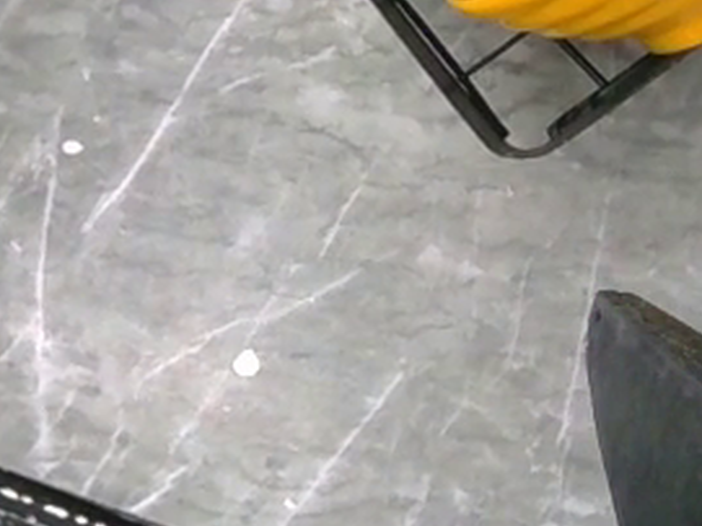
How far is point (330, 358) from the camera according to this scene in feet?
1.373

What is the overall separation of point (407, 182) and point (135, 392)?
0.134m

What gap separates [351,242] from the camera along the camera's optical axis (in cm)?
41.1

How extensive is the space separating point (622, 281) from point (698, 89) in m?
0.070

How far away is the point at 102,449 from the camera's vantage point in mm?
443

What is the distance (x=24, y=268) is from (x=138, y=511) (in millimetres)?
105

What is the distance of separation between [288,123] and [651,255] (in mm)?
136

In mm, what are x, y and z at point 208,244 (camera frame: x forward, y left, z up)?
(423, 54, 7)

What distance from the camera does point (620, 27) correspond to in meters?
0.293

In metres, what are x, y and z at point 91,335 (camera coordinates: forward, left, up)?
(0.438, 0.102, -0.028)

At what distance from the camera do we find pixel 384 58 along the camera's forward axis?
399 millimetres

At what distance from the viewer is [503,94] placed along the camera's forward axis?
0.392 m

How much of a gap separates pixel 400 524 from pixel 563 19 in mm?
209

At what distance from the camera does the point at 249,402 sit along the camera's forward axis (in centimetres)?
42.8

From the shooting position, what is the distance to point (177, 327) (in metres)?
0.430

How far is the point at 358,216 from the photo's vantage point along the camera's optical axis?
0.409 m

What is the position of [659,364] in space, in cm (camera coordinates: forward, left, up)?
(12.2, -3.3, -1.0)

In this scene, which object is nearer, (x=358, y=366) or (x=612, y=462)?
(x=612, y=462)

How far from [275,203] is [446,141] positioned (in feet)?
0.220
